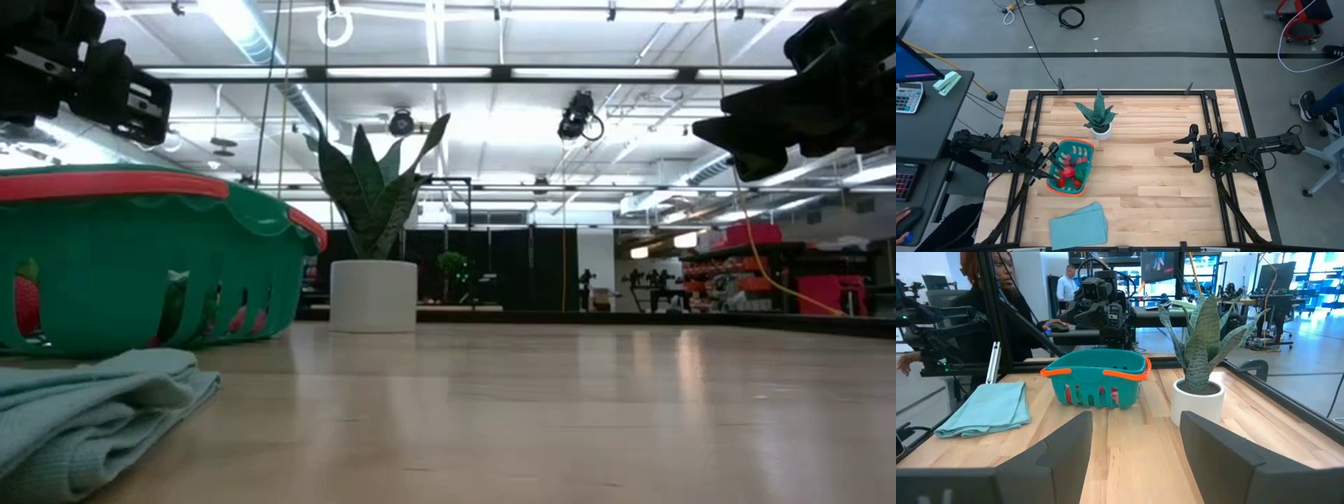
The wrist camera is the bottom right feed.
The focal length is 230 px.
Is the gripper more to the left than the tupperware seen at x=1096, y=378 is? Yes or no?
No
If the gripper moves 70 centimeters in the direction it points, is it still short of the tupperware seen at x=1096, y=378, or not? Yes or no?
No
